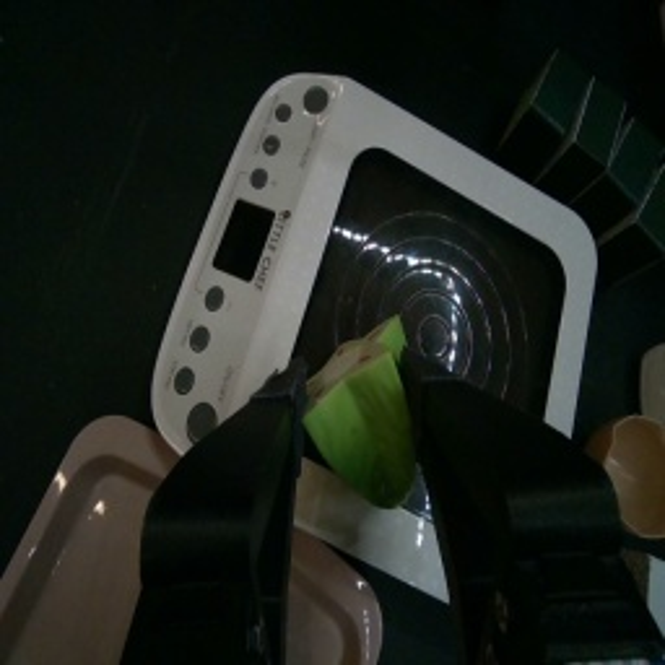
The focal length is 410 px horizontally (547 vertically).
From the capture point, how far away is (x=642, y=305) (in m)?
0.228

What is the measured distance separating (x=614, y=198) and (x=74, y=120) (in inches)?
10.30

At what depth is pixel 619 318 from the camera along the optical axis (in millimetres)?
223

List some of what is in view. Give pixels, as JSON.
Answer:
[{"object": "starfruit", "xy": [364, 429]}]

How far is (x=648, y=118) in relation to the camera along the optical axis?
0.833 feet

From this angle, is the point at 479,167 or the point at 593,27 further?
the point at 593,27

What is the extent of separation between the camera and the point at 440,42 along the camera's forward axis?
0.785 ft

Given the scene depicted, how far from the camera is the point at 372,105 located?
18.5 centimetres

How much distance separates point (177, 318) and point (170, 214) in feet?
0.159

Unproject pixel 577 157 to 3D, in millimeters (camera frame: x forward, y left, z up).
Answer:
(189, -115, 62)

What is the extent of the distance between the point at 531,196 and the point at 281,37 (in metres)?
0.146

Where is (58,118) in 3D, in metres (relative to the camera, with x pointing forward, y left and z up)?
(0.196, 0.133, 0.078)

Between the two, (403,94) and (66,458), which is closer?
(66,458)

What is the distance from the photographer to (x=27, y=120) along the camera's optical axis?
193 millimetres

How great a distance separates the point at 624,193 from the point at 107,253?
0.792 ft

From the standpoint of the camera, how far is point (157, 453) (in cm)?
17.1

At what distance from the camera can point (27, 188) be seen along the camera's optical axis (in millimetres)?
187
